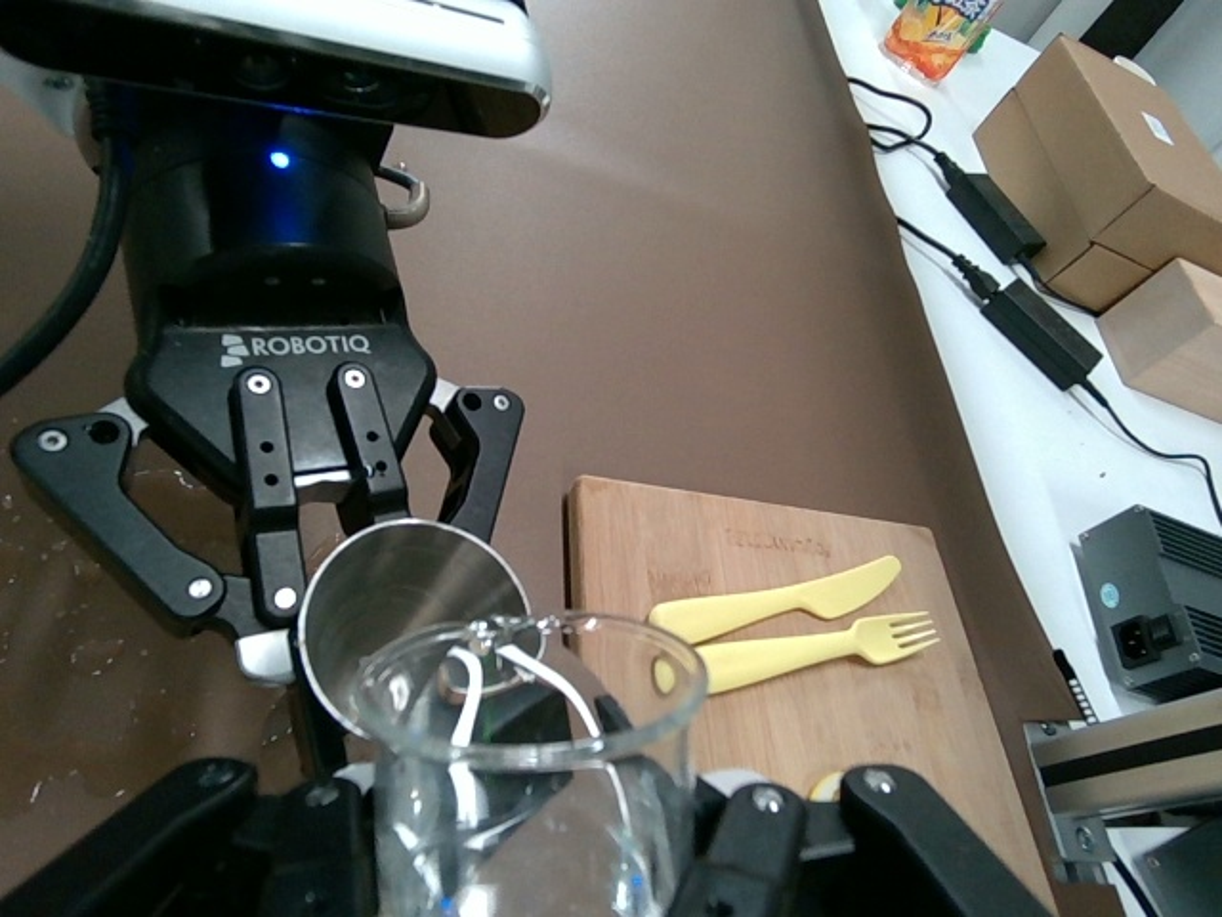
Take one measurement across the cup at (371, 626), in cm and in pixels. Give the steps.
True size ≈ 4.9 cm
Edge pixels: (306, 676), (483, 543)
Size in the image = √((483 − 306)² + (676 − 543)²) = 221 px
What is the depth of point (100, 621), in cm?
28.2
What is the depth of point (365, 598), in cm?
18.0
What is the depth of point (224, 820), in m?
0.099
